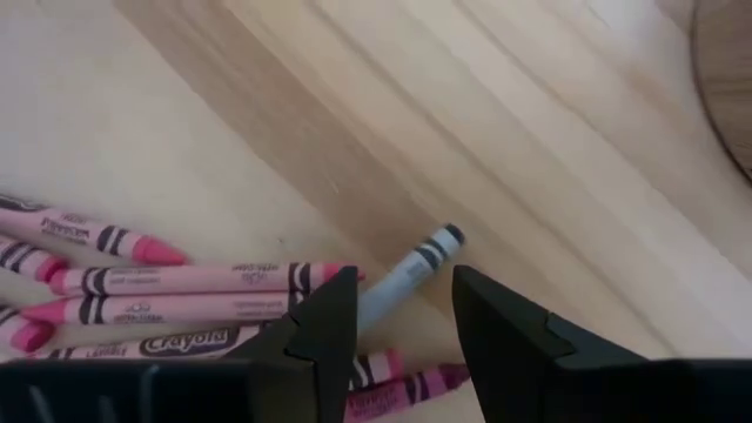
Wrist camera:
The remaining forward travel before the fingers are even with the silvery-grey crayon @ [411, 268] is 0.01 metres.
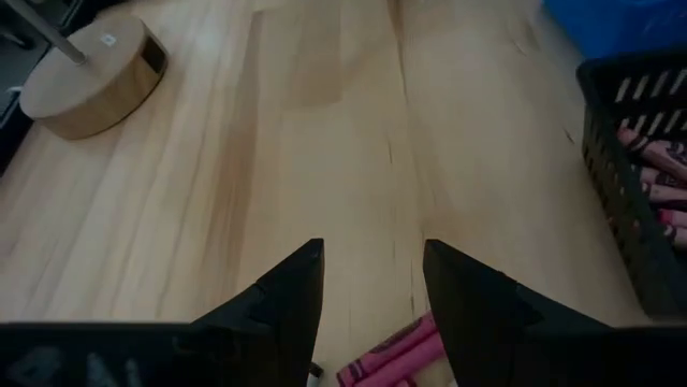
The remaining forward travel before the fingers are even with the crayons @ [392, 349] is 0.03 metres.
